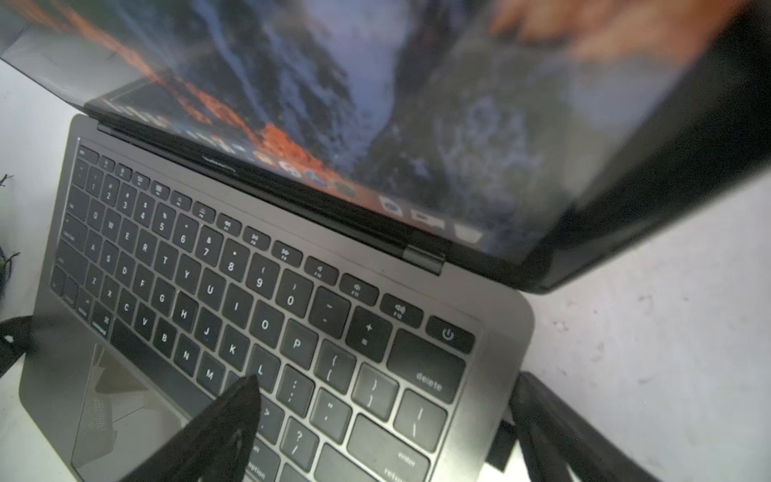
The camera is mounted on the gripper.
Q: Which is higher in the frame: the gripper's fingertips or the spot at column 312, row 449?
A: the gripper's fingertips
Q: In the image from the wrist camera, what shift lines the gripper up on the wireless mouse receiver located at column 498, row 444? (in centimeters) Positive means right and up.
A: (4.2, -2.0)
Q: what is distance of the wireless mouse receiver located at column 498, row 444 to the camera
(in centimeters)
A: 9.9
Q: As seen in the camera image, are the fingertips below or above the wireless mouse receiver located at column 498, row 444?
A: above
